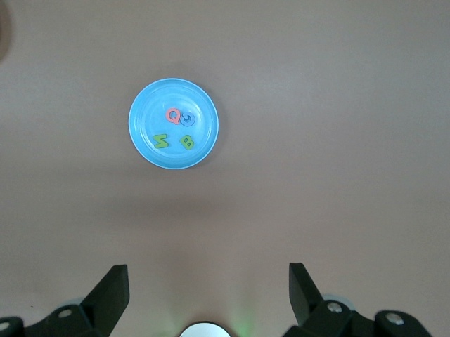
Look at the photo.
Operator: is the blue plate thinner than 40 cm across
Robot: yes
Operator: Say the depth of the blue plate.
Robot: 61.0 cm
